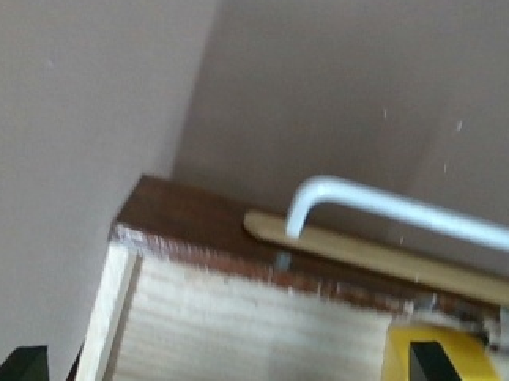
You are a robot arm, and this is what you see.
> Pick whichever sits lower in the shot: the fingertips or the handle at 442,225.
the fingertips
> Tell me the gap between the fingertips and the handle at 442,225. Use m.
0.170
